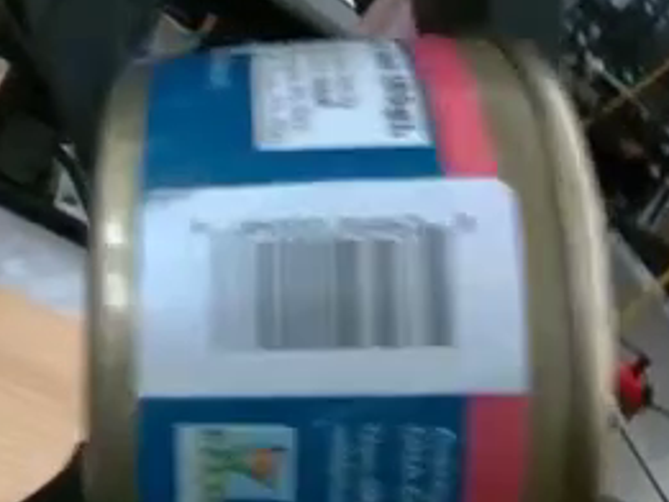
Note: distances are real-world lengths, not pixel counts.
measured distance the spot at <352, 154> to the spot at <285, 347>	0.8 in
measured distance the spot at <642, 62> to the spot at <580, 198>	193.8 in
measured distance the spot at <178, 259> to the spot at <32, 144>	18.8 in
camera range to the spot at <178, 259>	2.9 in
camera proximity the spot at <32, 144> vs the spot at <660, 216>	the spot at <32, 144>
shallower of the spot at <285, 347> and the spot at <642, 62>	the spot at <285, 347>
